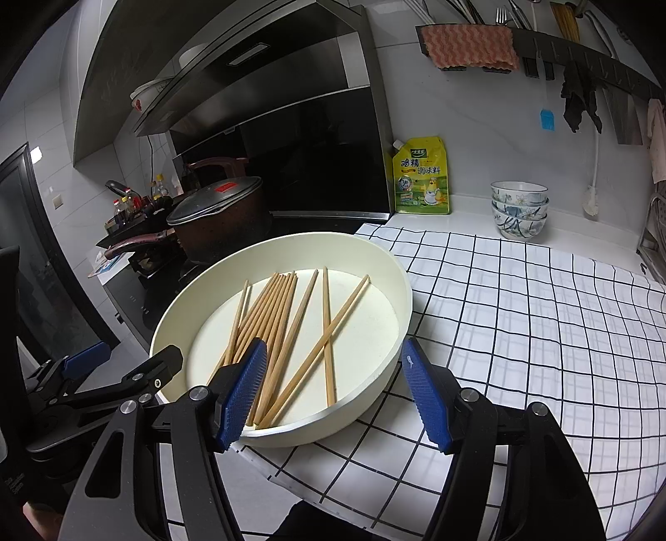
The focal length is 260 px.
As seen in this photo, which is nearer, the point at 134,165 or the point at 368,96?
the point at 368,96

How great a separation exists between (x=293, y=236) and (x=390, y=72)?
17.19 inches

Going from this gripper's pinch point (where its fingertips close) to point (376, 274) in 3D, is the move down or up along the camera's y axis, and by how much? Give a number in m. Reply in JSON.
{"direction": "up", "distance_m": 0.048}

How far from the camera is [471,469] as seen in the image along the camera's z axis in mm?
43

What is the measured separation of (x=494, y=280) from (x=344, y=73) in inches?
18.78

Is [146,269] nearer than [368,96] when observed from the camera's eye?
No

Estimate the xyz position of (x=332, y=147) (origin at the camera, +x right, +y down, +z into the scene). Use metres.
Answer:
(-0.005, -0.304, 0.516)

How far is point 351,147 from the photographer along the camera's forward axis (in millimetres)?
495

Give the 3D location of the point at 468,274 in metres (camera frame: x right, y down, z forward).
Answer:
(0.201, -0.015, 0.345)

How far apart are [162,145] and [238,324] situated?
1.25 meters

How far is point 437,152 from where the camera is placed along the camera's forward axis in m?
0.47

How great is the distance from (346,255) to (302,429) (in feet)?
0.80

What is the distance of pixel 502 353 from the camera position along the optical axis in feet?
0.76

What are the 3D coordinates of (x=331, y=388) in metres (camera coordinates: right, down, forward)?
(-0.003, 0.095, 0.219)

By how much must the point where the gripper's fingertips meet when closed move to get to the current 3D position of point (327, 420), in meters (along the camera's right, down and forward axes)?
(-0.006, 0.055, 0.025)

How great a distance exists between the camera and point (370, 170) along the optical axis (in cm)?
50.9

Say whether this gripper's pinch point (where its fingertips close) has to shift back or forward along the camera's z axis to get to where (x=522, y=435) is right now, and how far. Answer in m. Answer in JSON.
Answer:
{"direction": "back", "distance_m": 0.076}

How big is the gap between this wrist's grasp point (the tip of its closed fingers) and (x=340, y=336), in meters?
0.15

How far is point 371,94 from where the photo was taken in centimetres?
39.6

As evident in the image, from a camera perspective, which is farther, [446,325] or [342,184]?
[342,184]

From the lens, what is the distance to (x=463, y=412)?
0.07 metres

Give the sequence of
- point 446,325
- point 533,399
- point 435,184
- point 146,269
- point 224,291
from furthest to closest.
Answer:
point 146,269 → point 435,184 → point 224,291 → point 446,325 → point 533,399

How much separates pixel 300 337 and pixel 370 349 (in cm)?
8.1

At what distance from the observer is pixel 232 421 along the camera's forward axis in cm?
7.1

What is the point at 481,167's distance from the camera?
1.451 feet

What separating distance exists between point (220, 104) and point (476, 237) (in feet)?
2.49

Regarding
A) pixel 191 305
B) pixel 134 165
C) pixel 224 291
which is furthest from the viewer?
pixel 134 165
